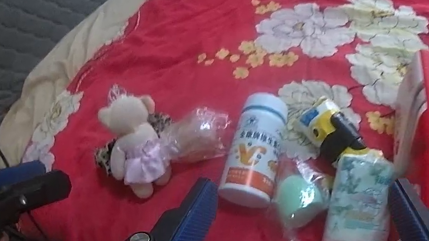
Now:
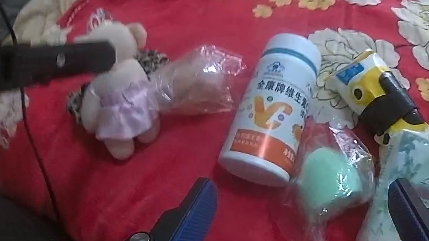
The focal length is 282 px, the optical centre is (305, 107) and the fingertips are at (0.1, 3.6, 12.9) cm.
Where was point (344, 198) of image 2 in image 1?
[306, 208]
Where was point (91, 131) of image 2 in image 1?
[119, 178]
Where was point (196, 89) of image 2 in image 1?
[196, 142]
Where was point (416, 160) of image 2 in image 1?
[356, 176]
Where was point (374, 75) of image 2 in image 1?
[327, 117]
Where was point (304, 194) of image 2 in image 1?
[280, 209]
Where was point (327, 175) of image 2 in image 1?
[295, 194]
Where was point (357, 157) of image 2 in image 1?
[314, 179]
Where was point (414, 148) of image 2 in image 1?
[353, 167]
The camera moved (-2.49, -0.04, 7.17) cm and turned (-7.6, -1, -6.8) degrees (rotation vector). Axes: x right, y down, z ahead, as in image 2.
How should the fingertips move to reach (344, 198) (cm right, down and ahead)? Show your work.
Match in image 1: (306, 208)
Lens distortion: too large to triangulate
Depth by eye ~ 15.5 cm
Right of the camera ~ 2.2 cm
Down from the camera ~ 5.2 cm
Offset = (right, down, depth) - fingertips = (2.2, 5.2, 15.5) - (0.1, 3.6, 12.9) = (2.1, 1.6, 2.6) cm
Would closing now pinch that exact spot? no
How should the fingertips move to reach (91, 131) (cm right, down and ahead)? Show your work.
Match in image 1: (119, 178)
Lens distortion: large, but it mostly cancels out here
Corrected for the turn = (119, 178) rotated by (7.6, 1, 6.8) degrees = (125, 117)
Disparity in x = 125 - 91 = 34 px
Pixels from centre = 125 - 305 = -180 px
Depth = (focal length * move right - pixels from centre * move ahead) / disparity = (282 * (-2.49) - (-180) * 7.17) / 34 = (-702.18 - (-1290.6)) / 34 = 588.42 / 34 = 17.3 cm
Right of the camera ~ -16.7 cm
Down from the camera ~ 1.9 cm
Offset = (right, down, depth) - fingertips = (-16.7, 1.9, 17.3) - (0.1, 3.6, 12.9) = (-16.8, -1.7, 4.4) cm
Would closing now pinch that exact spot? no
